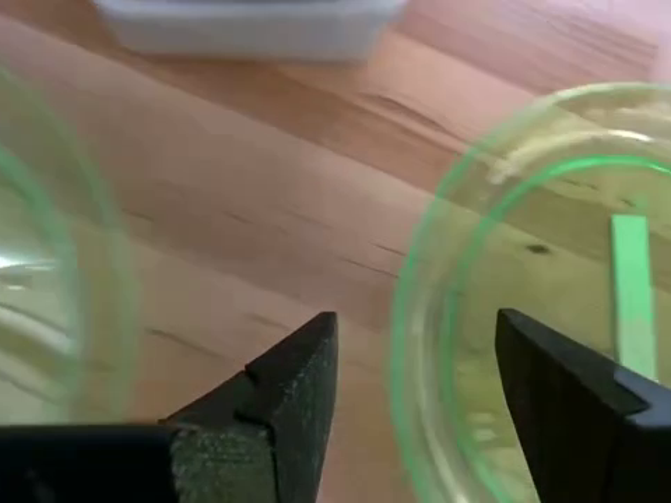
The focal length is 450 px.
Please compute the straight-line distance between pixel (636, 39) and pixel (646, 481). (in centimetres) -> About 15.2 centimetres.
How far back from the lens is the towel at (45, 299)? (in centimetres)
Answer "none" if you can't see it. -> none
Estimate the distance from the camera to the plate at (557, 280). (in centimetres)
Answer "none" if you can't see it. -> About 13.3 centimetres.
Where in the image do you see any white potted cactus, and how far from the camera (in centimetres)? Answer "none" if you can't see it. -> none
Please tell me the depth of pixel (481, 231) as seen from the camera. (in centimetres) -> About 13.4 centimetres.
